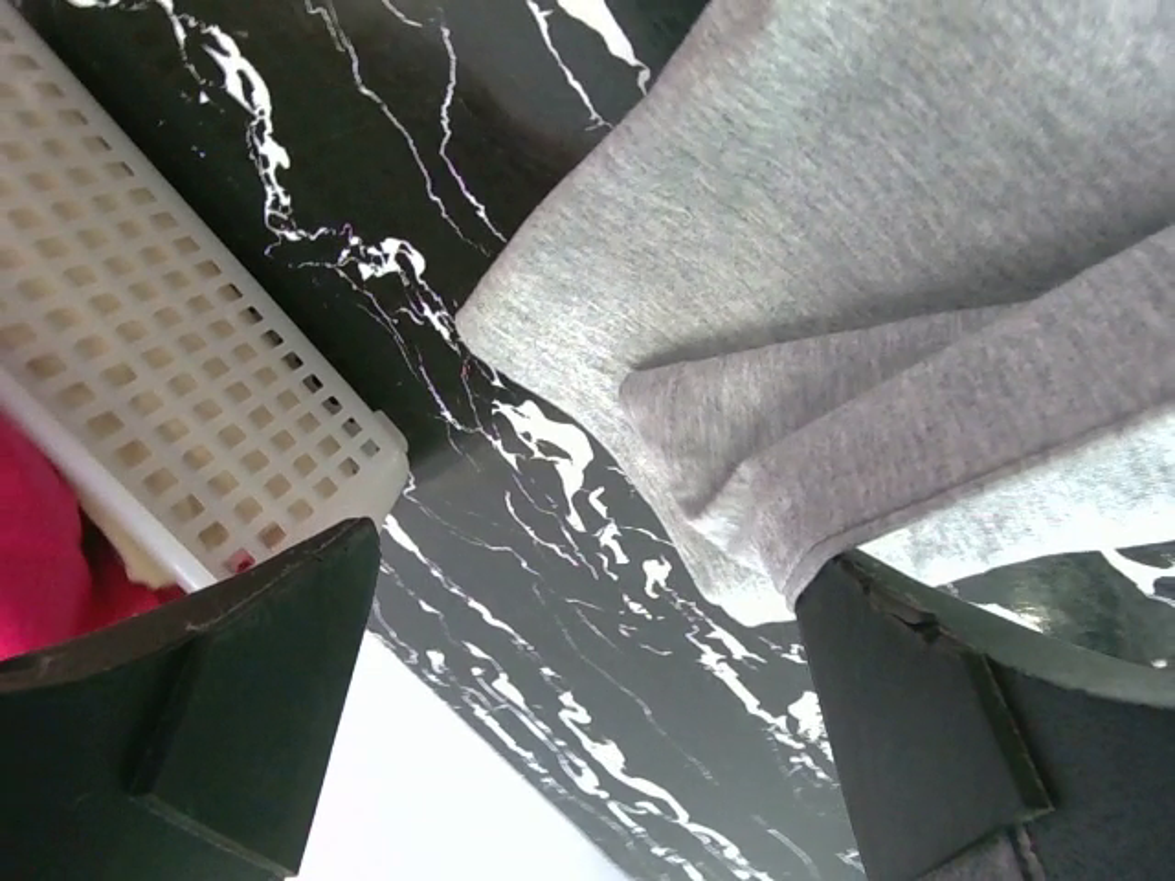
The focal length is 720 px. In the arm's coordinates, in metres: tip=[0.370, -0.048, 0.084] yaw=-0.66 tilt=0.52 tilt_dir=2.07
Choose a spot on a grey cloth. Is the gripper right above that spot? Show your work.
Grey cloth: at (854, 164)
Going straight down, the gripper lands at: (671, 421)
Error right in the image ≈ 0.028 m
Error up in the image ≈ 0.065 m
Image right, in the arm's axes = (cos(yaw), sin(yaw)) = (cos(-0.66), sin(-0.66)) = (0.790, -0.613)
Image up, in the arm's axes = (-sin(yaw), cos(yaw)) = (0.613, 0.790)
Move = error right × image right + error up × image up = 0.028 × (0.790, -0.613) + 0.065 × (0.613, 0.790) = (0.062, 0.034) m
New position = tip + move = (0.370, -0.048) + (0.062, 0.034) = (0.432, -0.014) m
Distance to move = √(0.062² + 0.034²) = 0.071 m
Lined up (within 0.02 m)? 0.071 ≥ 0.02, so no
